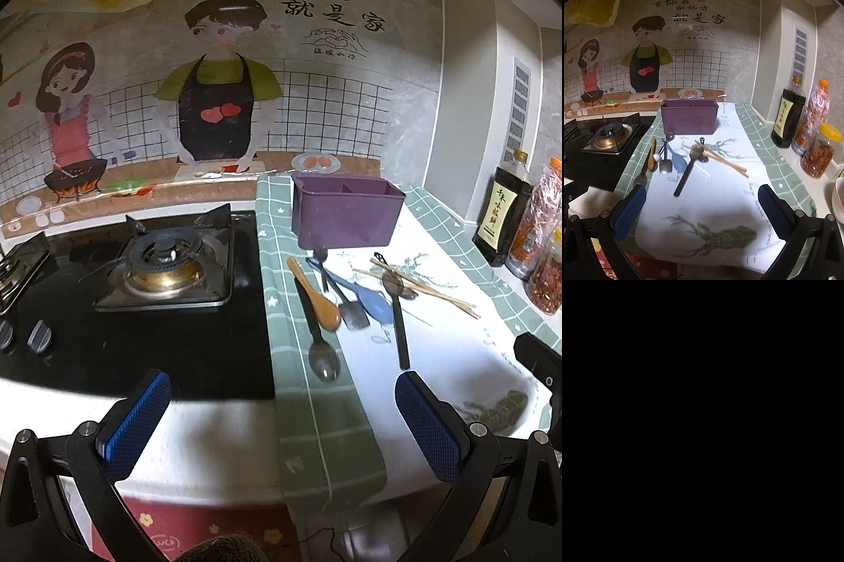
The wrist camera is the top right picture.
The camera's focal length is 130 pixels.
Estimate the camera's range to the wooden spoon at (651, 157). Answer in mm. The wooden spoon at (651, 157) lies at roughly 327 millimeters from the camera.
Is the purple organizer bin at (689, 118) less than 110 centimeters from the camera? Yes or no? yes
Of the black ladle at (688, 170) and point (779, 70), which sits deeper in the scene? Between the black ladle at (688, 170) and point (779, 70), the more distant from the lens is point (779, 70).
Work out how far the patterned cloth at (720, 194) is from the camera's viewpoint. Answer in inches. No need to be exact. In this image, the depth of the patterned cloth at (720, 194) is roughly 11 inches.
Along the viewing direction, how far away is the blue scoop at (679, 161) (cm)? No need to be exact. Looking through the camera, the blue scoop at (679, 161) is about 33 centimeters away.
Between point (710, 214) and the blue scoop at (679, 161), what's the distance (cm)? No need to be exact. The distance from point (710, 214) to the blue scoop at (679, 161) is 16 centimeters.
